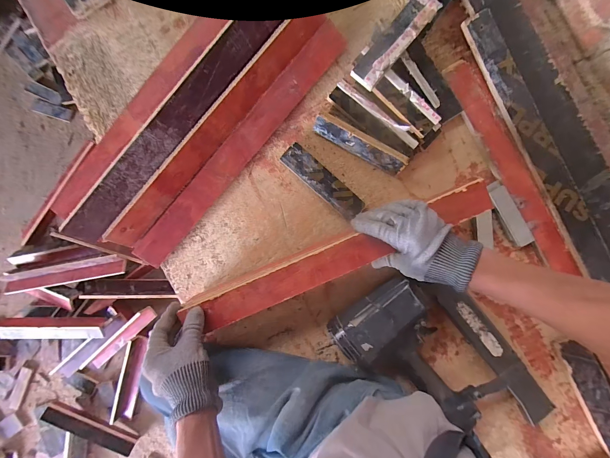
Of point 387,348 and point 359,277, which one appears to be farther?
point 359,277

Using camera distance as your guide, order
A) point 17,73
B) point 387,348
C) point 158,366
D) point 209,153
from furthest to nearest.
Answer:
point 17,73 → point 209,153 → point 387,348 → point 158,366

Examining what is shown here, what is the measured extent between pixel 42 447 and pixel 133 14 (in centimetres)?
161.2

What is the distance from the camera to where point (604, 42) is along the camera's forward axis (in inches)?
17.30

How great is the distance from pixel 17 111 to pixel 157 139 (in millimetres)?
1173

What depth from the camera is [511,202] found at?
45.3 centimetres

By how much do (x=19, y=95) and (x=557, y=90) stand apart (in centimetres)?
167.8

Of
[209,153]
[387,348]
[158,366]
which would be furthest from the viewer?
[209,153]

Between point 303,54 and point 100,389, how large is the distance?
4.691 ft

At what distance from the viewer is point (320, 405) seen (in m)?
0.391

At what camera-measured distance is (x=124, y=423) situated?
110.4cm

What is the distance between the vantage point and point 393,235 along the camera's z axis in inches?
14.57

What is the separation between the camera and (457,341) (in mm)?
474

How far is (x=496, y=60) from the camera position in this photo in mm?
435

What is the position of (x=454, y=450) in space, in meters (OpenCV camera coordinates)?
(0.171, 0.253, 0.310)

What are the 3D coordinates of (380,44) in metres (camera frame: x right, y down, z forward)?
(0.113, -0.277, 0.408)

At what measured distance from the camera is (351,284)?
18.84 inches

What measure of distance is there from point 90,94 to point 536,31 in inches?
30.33

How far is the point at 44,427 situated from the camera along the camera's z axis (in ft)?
3.604

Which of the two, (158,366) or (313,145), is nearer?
(158,366)

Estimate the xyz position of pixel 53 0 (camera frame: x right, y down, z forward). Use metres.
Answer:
(-0.439, -0.400, 0.475)

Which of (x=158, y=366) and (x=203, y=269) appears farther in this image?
(x=203, y=269)

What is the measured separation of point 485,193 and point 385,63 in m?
0.246
